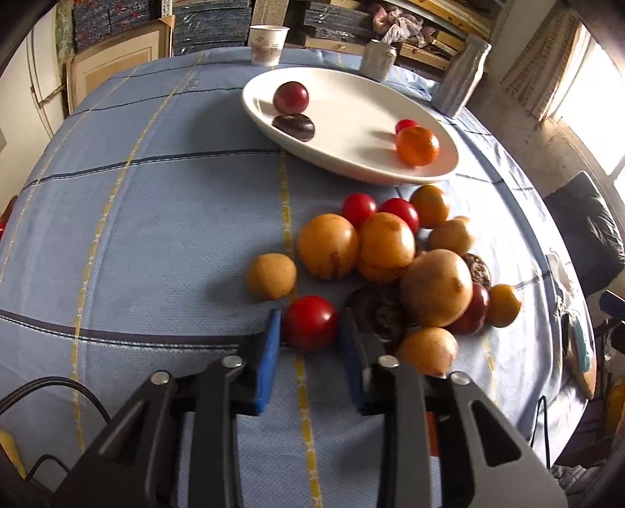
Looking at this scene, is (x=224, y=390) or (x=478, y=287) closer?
(x=224, y=390)

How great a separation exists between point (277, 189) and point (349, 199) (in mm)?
59

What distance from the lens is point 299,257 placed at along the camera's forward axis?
160mm

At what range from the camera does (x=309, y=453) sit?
10.2 centimetres

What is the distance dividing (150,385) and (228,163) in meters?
0.183

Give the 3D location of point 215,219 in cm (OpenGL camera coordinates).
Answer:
(-6.7, 2.7, -16.3)

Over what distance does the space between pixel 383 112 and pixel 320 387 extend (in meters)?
0.343

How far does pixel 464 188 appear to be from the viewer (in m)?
0.250

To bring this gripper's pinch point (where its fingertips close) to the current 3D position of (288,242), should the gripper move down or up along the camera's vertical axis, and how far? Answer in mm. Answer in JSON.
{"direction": "up", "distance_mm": 45}

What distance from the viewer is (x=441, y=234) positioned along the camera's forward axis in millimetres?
164

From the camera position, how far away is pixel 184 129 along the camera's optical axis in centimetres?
20.9

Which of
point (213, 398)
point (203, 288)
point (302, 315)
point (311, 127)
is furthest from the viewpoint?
point (311, 127)

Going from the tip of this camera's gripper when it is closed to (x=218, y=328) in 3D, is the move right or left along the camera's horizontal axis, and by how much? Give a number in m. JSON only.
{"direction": "left", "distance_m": 0.052}

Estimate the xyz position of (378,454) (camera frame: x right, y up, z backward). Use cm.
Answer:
(4.2, -12.0, -10.6)

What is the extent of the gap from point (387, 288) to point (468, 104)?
1.915 metres

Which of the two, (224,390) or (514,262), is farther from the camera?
(514,262)

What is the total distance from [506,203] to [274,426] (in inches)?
15.60

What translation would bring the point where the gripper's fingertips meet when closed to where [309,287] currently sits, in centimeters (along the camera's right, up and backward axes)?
(0.1, 1.6, -2.2)

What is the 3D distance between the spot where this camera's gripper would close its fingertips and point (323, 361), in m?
0.027

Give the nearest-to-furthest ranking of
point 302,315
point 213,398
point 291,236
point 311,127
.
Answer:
point 213,398 → point 302,315 → point 291,236 → point 311,127

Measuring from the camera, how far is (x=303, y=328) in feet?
0.380

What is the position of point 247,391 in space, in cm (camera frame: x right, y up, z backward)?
(-2.0, -4.4, -6.8)

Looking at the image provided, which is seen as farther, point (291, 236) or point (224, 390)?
point (291, 236)

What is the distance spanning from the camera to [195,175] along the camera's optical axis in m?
0.179

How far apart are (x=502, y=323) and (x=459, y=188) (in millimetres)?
174

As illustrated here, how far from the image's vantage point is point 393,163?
0.221 m

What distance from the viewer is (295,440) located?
105 mm
